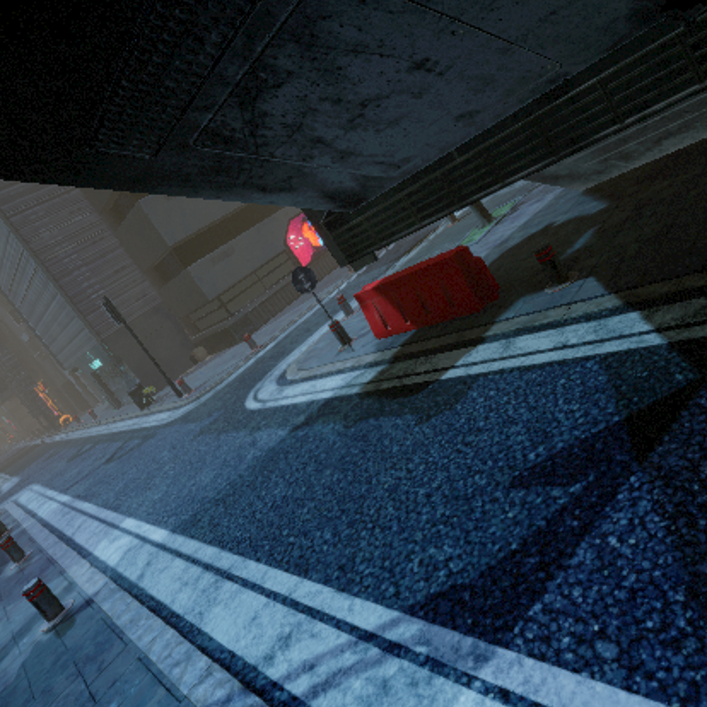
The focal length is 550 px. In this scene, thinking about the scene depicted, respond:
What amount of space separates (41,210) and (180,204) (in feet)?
19.1

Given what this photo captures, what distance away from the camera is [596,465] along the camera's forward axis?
383 centimetres

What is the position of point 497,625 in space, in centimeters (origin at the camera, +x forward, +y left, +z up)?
(330, -82, -151)

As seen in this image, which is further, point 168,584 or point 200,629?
point 168,584

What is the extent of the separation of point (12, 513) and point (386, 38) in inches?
787

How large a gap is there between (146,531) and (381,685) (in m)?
6.19

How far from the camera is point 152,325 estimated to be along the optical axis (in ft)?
77.8

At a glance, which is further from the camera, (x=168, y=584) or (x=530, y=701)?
(x=168, y=584)

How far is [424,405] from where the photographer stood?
21.0 ft

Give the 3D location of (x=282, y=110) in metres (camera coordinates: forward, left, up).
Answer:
(4.16, 0.57, 1.96)

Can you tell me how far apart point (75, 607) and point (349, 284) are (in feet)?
40.3

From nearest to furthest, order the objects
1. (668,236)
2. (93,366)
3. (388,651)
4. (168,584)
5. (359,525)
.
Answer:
(388,651) → (359,525) → (668,236) → (168,584) → (93,366)

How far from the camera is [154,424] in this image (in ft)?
56.3

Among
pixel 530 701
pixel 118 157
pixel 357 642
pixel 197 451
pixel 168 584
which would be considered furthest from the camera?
pixel 197 451

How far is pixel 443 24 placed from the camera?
3.33m

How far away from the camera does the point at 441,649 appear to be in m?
3.43

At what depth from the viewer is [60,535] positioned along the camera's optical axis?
12.1 meters

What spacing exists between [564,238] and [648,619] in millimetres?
6597

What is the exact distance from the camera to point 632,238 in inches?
260

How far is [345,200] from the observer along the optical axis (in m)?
6.41

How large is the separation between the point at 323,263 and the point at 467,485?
20.3 m

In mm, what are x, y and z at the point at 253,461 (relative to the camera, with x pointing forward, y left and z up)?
(8430, 1456, -1517)

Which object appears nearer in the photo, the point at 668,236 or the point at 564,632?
the point at 564,632
